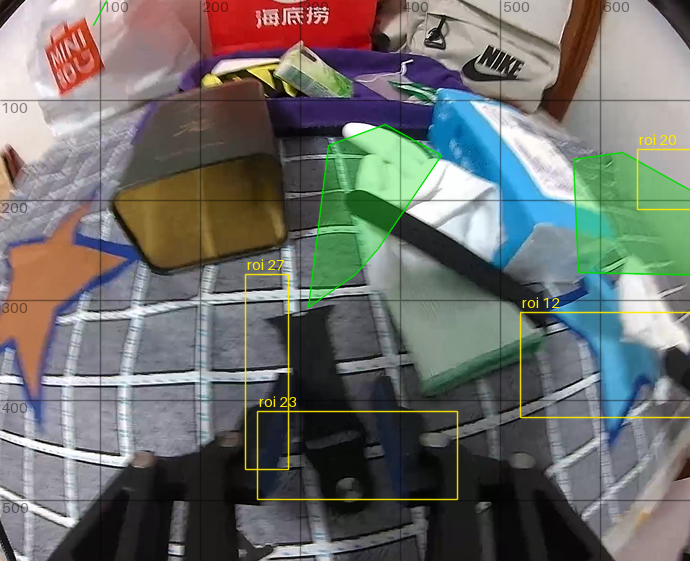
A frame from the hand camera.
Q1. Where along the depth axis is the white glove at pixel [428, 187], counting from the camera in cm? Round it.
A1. 16

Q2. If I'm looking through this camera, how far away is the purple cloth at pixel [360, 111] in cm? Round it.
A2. 21

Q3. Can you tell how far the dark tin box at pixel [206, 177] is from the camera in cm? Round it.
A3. 11

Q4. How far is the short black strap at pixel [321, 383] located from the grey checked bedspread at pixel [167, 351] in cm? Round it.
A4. 7

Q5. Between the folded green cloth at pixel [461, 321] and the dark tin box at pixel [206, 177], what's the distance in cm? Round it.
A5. 14

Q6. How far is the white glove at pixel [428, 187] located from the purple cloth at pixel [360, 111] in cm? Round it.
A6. 11

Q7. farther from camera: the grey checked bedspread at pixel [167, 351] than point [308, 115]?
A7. no

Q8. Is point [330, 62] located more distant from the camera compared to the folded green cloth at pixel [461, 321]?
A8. yes

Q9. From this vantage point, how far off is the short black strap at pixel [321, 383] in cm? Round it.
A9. 12

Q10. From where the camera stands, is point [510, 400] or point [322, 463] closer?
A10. point [322, 463]

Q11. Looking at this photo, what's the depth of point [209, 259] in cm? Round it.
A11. 15

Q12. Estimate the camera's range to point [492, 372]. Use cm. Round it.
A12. 13

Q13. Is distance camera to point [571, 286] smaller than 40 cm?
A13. yes

